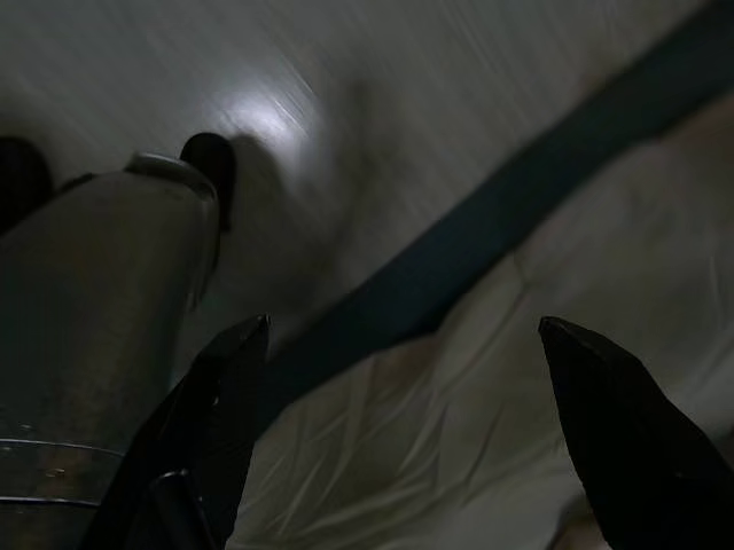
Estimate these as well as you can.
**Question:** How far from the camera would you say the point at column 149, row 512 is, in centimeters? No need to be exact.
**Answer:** 6 cm

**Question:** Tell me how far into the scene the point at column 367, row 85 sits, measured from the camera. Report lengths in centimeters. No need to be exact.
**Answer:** 60 cm

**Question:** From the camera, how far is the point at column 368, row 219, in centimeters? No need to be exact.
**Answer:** 67 cm

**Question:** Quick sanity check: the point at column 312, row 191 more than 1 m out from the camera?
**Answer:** no

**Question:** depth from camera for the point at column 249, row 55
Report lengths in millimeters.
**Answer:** 563 mm

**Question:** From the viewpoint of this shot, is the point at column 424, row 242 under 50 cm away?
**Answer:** no

